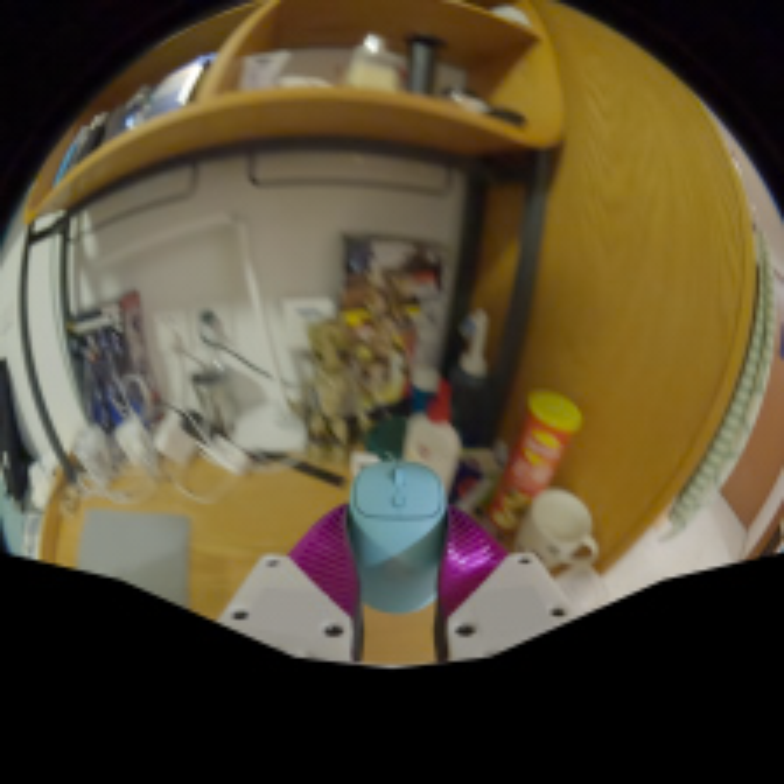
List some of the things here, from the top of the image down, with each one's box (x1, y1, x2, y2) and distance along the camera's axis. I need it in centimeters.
gold robot figurine: [304, 318, 371, 462], 51.3 cm
white bottle with red cap: [402, 382, 462, 494], 39.8 cm
red chip can: [490, 392, 581, 532], 31.3 cm
white cable: [164, 472, 242, 504], 42.0 cm
white mug: [514, 490, 598, 567], 35.9 cm

